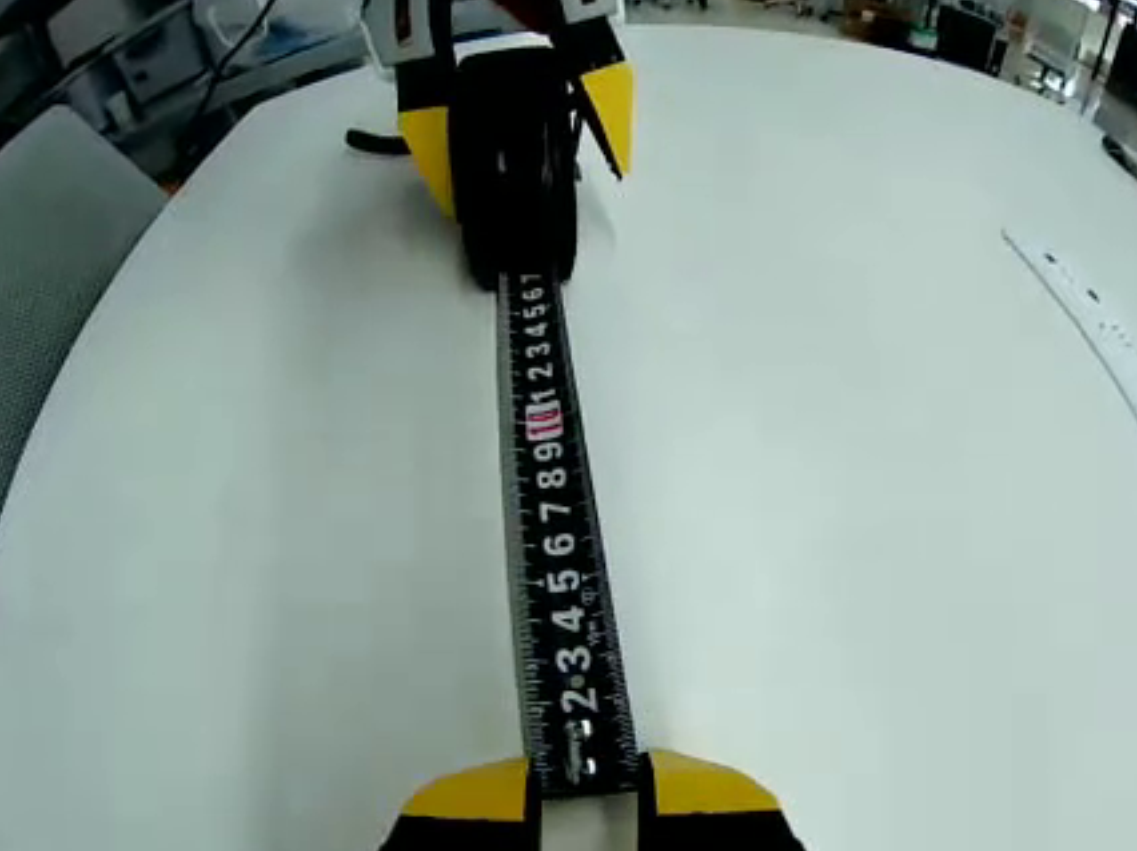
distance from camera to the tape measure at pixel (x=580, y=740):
12 centimeters
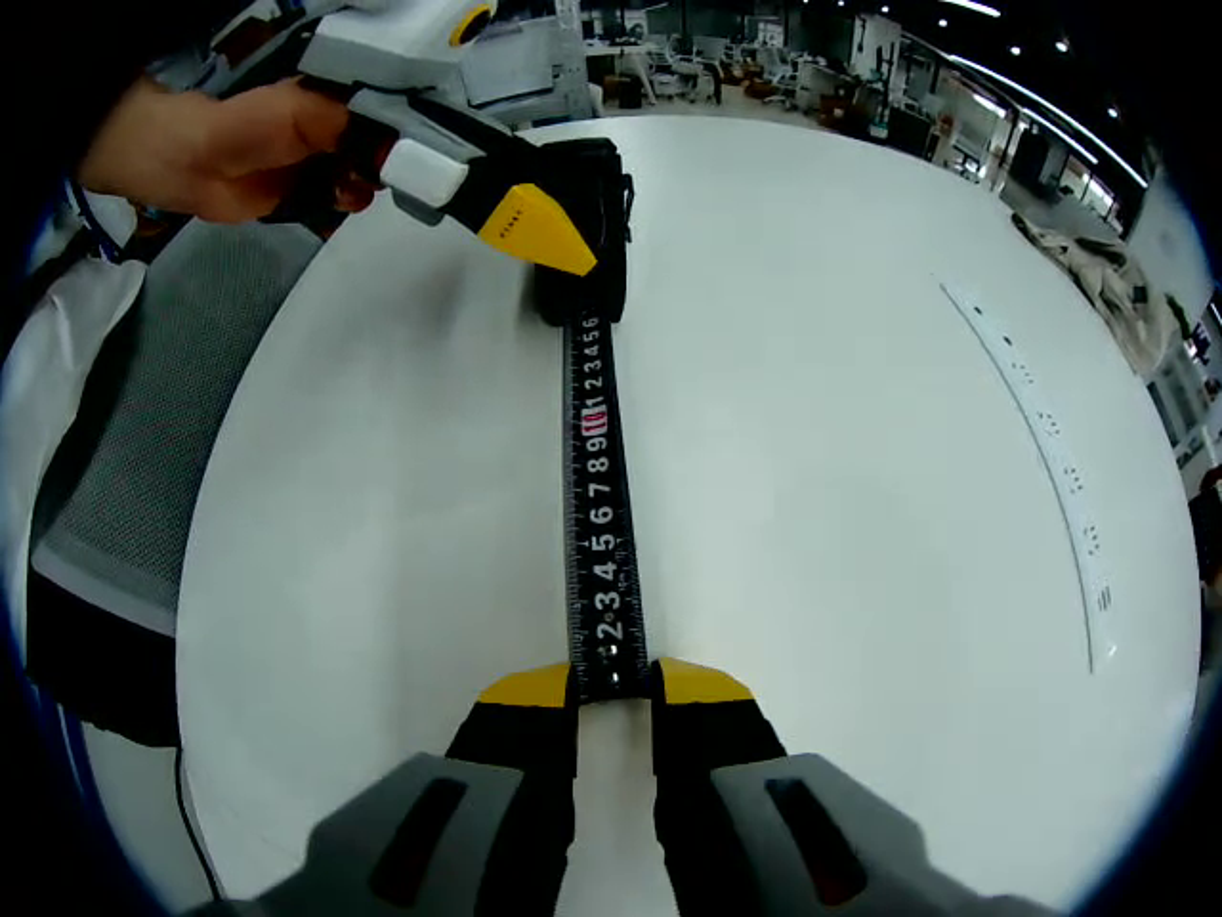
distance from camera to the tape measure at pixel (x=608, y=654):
11 centimeters
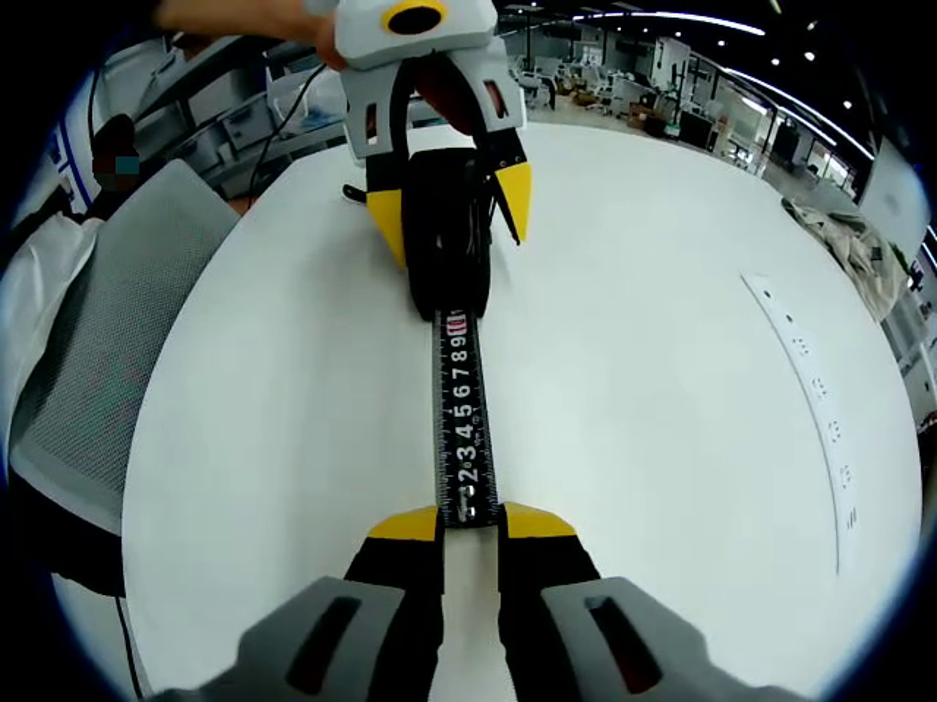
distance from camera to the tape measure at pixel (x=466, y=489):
12 centimeters
